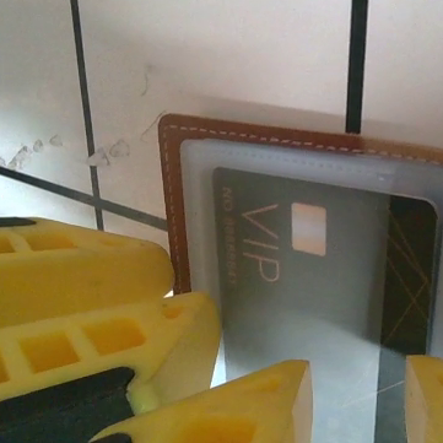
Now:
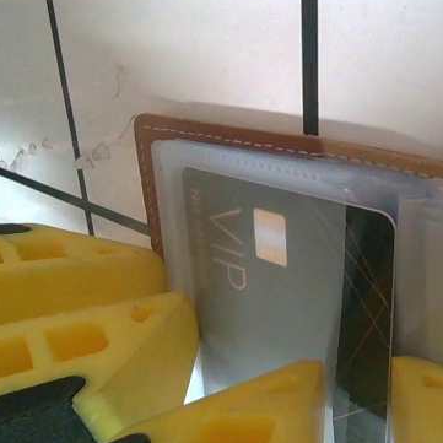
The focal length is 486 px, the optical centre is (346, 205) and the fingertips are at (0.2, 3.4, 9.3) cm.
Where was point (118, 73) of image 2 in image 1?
[146, 72]
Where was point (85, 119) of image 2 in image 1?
[103, 117]
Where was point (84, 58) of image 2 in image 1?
[108, 57]
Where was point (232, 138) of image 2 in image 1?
[269, 136]
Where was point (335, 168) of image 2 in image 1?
[378, 164]
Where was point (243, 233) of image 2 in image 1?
[279, 227]
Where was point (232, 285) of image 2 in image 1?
[263, 278]
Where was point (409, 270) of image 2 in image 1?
out of view
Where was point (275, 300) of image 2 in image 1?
[312, 287]
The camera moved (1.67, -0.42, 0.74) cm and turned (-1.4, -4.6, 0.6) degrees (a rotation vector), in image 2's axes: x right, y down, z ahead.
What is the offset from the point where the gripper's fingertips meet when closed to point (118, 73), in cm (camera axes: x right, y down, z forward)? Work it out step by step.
Match in image 1: (146, 72)
Lens distortion: small
With the camera's turn undone = (146, 72) rotated by (1.4, 4.6, -0.6) degrees = (188, 65)
Parallax in x = 188 - 118 = 70 px
Pixels from centre = 188 - 346 = -158 px
Depth = (focal length * move right - pixels from centre * move ahead) / parallax = (486 * 1.67 - (-158) * 0.74) / 70 = (811.62 - (-116.92)) / 70 = 928.54 / 70 = 13.3 cm
Right of the camera = (x - centre x) * depth / focal length = (118 - 346) * 13.3 / 486 = -6.2 cm
Down from the camera = (y - centre y) * depth / focal length = (73 - 205) * 13.3 / 486 = -3.6 cm
From the fingertips = (right, down, depth) - fingertips = (-6.2, -3.6, 13.3) - (0.2, 3.4, 9.3) = (-6.4, -7.0, 4.0) cm
Between the fingers? no
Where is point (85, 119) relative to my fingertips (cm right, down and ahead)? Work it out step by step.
Match in image 1: (103, 117)
Lens distortion: small
With the camera's turn undone = (103, 117) rotated by (1.4, 4.6, -0.6) degrees = (148, 110)
Parallax in x = 148 - 85 = 63 px
Pixels from centre = 148 - 346 = -198 px
Depth = (focal length * move right - pixels from centre * move ahead) / parallax = (486 * 1.67 - (-198) * 0.74) / 63 = (811.62 - (-146.52)) / 63 = 958.14 / 63 = 15.2 cm
Right of the camera = (x - centre x) * depth / focal length = (85 - 346) * 15.2 / 486 = -8.2 cm
Down from the camera = (y - centre y) * depth / focal length = (119 - 205) * 15.2 / 486 = -2.7 cm
From the fingertips = (right, down, depth) - fingertips = (-8.2, -2.7, 15.2) - (0.2, 3.4, 9.3) = (-8.4, -6.1, 5.9) cm
Between the fingers? no
